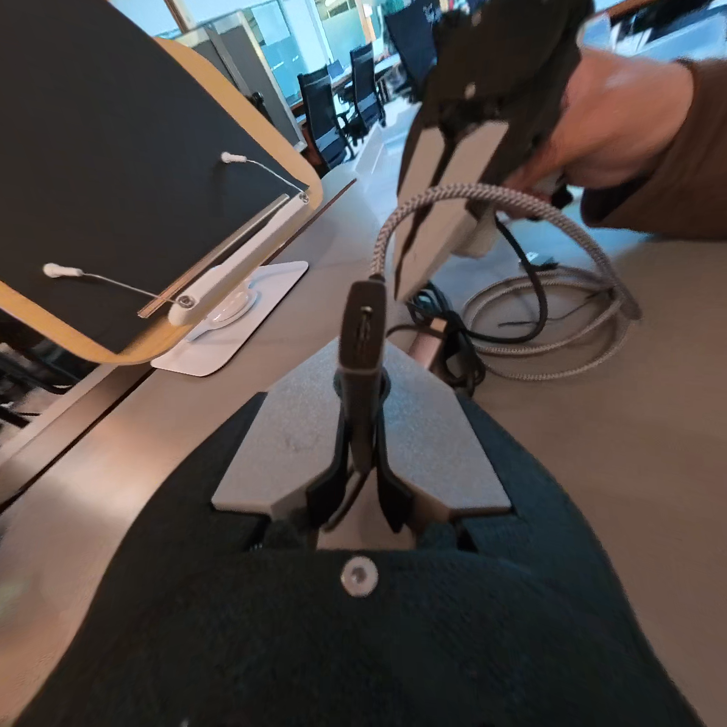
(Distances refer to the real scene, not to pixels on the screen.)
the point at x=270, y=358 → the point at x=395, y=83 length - 5.681 m
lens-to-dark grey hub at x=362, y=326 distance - 0.067 m
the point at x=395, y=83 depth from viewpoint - 4.344 m
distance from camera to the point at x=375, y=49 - 4.364 m
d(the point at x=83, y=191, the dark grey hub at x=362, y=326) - 0.329 m
